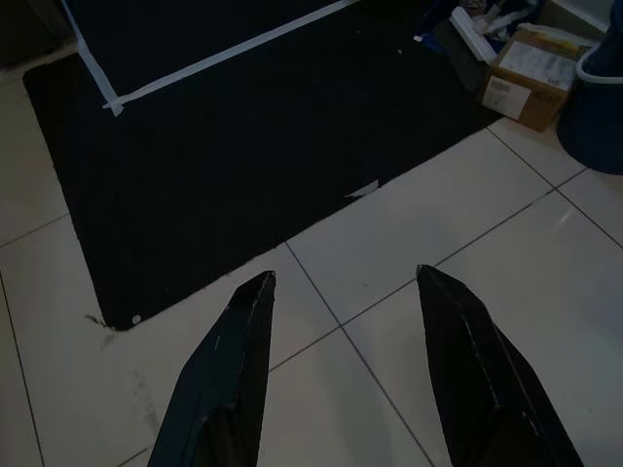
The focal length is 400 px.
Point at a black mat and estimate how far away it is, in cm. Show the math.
Position in the image: (225, 156)
Edges: (66, 203), (452, 71)
Apparent size = √((452 − 66)² + (203 − 71)²) = 408 px
Real size ≈ 100.9 cm
Distance from the camera = focal length × real size ÷ apparent size = 400 × 100.9 ÷ 408 = 98.9 cm
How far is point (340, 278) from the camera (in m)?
0.800
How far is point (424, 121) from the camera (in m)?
0.976
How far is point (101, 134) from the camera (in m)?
1.021
